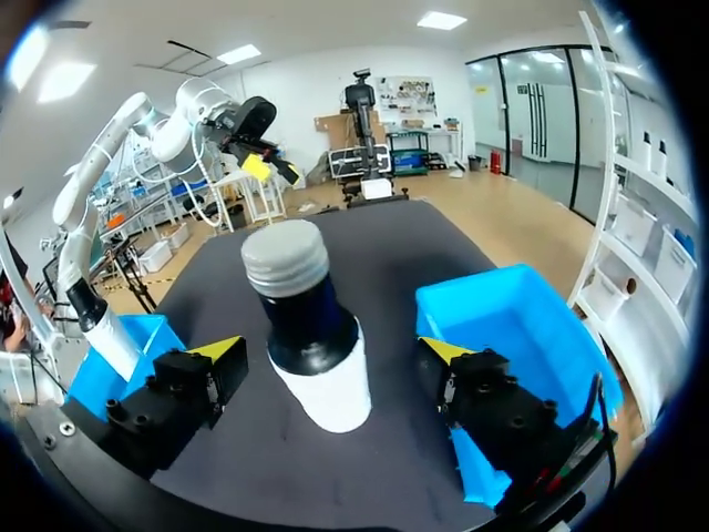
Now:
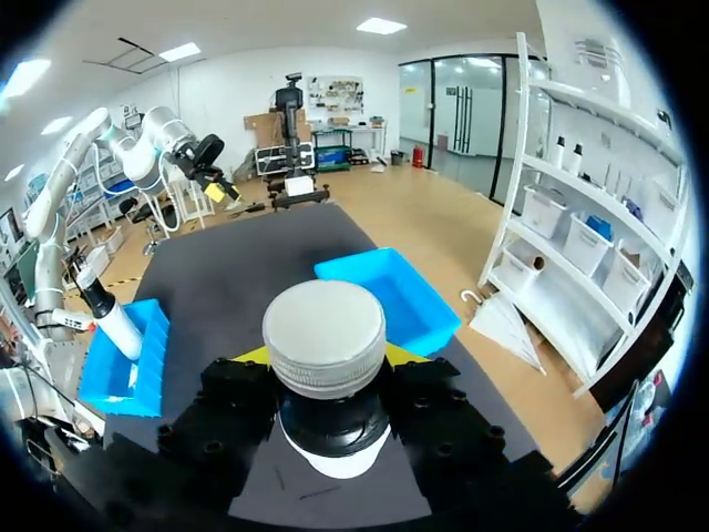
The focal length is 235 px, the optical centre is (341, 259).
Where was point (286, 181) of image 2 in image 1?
[362, 183]
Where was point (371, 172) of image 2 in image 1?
[450, 177]
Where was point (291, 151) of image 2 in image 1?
[367, 151]
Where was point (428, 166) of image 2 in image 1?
[506, 172]
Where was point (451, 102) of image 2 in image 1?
[524, 101]
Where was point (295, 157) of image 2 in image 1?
[371, 158]
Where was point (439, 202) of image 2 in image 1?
[521, 211]
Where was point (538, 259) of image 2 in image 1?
[631, 282]
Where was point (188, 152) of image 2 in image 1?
[226, 120]
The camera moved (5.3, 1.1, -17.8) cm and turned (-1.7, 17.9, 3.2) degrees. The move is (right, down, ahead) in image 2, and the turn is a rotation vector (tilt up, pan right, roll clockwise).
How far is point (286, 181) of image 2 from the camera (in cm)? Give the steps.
Match in image 1: (362, 183)
Lens distortion: small
Corrected for the turn = (362, 183) rotated by (1.7, -17.9, -3.2) degrees = (283, 174)
Disparity in y = 174 - 181 = -7 px, too small to triangulate
Depth ~ 252.6 cm
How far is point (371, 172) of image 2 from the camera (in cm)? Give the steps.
Match in image 1: (450, 177)
Lens distortion: too large to triangulate
Depth ~ 380.8 cm
